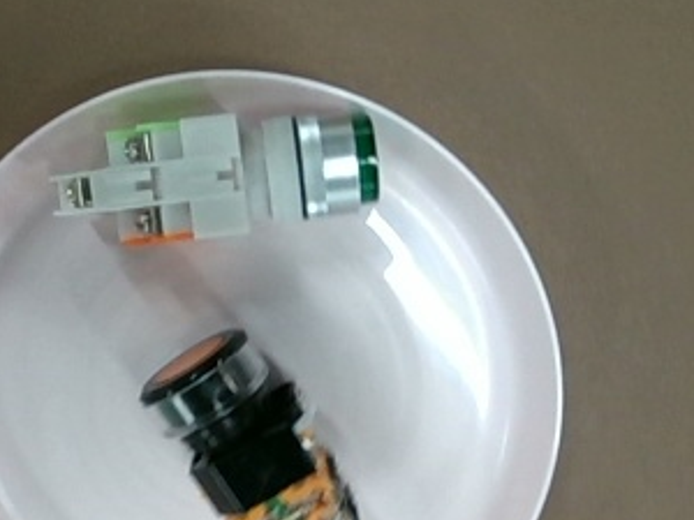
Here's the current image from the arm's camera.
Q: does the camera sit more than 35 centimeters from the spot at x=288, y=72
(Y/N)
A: N
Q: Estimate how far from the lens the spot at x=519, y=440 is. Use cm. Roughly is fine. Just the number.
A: 26
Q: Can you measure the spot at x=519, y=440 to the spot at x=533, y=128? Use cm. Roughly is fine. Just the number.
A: 9
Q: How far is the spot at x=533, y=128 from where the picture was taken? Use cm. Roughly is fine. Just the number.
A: 26
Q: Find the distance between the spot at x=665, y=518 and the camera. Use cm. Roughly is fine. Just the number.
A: 27
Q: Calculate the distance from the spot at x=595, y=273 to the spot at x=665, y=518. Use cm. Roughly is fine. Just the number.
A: 8
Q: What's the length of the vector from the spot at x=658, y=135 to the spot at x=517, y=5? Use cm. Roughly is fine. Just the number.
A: 5
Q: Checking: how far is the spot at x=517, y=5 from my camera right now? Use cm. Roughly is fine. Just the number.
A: 26
